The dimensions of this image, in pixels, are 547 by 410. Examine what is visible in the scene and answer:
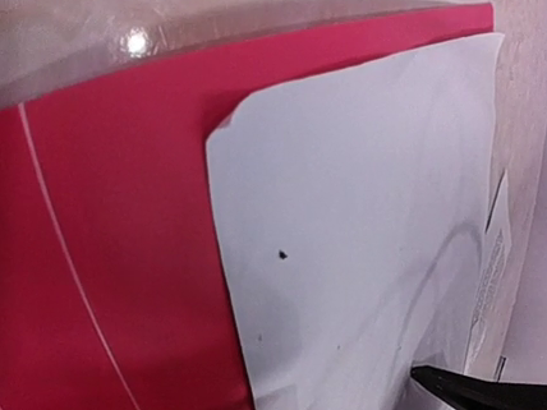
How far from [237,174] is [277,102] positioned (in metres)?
0.017

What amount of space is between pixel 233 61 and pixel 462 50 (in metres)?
0.135

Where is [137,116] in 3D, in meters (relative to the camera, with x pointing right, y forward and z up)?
(-0.021, 0.065, 0.013)

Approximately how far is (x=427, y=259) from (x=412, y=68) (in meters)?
0.087

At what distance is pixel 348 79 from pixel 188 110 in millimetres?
51

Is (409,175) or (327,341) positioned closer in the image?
(327,341)

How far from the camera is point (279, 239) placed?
0.324 feet

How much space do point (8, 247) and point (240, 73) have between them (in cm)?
5.0

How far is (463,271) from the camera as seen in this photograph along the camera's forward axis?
0.814ft

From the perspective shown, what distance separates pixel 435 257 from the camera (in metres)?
0.195

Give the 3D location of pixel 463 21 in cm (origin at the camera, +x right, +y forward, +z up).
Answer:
(8.0, 17.2, 8.1)

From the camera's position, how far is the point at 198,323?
0.084 m

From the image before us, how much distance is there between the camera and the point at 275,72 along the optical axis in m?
0.088

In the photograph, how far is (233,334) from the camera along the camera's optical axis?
93 mm

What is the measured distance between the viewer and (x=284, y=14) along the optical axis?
0.288 feet

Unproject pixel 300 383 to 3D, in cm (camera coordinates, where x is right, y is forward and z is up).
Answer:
(0.7, 11.9, -5.0)

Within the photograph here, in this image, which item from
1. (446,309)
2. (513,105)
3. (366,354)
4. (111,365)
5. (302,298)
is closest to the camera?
(111,365)

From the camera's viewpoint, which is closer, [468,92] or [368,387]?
[368,387]

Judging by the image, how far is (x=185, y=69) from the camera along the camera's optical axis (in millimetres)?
71

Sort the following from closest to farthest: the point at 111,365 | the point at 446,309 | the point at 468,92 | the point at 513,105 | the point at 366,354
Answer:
the point at 111,365 → the point at 366,354 → the point at 468,92 → the point at 446,309 → the point at 513,105

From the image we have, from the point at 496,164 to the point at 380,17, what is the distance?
19.8cm

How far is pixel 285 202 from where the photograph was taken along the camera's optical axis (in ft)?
0.324

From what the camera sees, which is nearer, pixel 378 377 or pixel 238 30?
pixel 238 30
